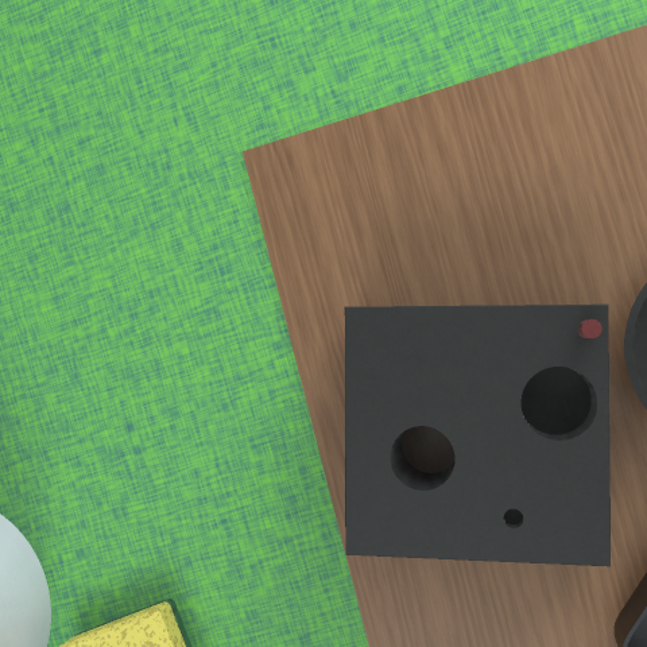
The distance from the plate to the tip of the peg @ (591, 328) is 2.0 centimetres.
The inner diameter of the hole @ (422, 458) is 2.9 centimetres.
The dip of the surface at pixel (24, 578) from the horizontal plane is 89°.
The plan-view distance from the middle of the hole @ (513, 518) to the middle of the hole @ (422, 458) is 4.8 centimetres.
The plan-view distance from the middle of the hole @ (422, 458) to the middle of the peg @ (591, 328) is 9.3 centimetres.
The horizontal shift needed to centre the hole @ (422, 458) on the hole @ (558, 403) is 6.5 centimetres.
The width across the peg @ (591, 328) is 0.8 centimetres.
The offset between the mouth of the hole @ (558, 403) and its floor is 2.5 centimetres.
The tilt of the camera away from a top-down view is 11°.
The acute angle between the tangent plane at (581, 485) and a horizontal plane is 0°.
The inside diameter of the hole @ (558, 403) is 3.3 centimetres.
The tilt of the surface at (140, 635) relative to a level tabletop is 0°.
